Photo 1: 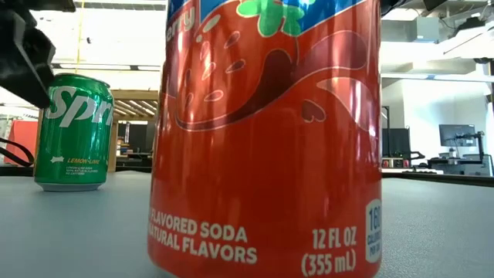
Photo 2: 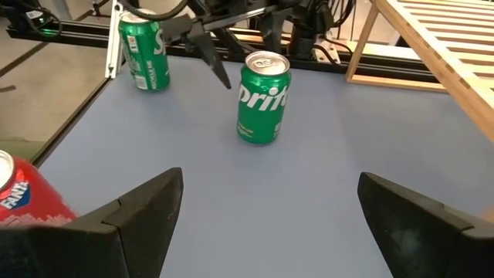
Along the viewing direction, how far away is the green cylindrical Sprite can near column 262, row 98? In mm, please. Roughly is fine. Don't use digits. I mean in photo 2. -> Three hundred fifteen millimetres
